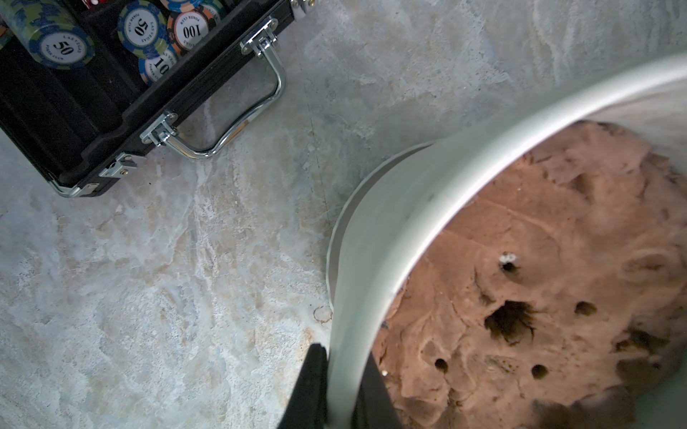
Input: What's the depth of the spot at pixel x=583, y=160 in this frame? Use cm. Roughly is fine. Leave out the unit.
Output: 9
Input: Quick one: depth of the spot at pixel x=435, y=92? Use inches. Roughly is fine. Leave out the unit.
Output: 8
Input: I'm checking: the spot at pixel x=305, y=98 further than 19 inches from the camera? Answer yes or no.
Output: No
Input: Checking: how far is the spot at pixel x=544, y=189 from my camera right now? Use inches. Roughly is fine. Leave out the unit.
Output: 4
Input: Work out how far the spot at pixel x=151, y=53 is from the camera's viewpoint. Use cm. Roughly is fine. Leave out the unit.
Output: 20
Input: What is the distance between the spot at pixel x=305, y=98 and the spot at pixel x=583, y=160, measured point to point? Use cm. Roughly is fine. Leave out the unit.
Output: 19
